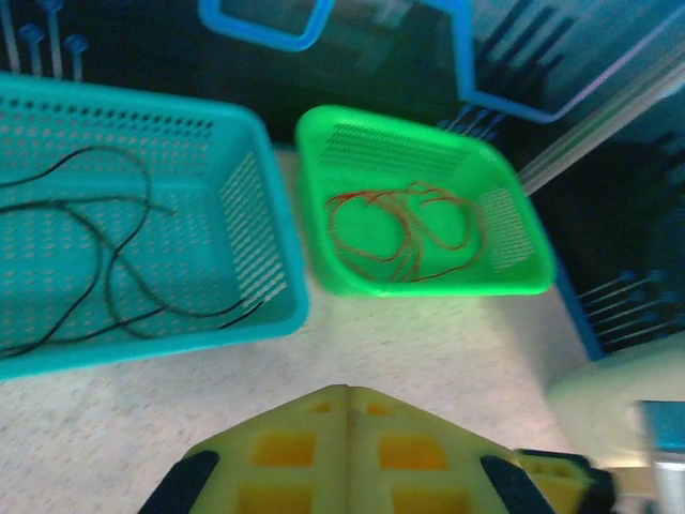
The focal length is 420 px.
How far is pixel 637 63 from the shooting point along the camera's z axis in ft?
2.088

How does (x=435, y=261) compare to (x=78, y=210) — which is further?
(x=435, y=261)

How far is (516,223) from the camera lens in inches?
25.30

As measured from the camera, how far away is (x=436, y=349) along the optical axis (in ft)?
1.820

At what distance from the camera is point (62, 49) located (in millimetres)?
428

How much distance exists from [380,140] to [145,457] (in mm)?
472

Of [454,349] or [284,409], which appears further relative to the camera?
[454,349]

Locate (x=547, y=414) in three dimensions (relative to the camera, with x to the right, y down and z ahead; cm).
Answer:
(29.2, 22.6, 58.8)

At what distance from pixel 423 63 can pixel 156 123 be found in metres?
0.346

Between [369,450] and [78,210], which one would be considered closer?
[369,450]

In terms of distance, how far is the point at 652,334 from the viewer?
66.4cm

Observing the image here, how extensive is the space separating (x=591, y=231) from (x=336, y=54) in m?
0.561

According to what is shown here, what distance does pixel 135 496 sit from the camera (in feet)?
1.118

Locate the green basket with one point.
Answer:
(428, 283)

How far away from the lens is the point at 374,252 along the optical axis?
581 mm

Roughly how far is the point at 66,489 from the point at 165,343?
0.148m

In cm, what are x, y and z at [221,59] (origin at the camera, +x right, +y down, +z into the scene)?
(-14.0, -22.8, 47.9)

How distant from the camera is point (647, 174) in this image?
2.214ft
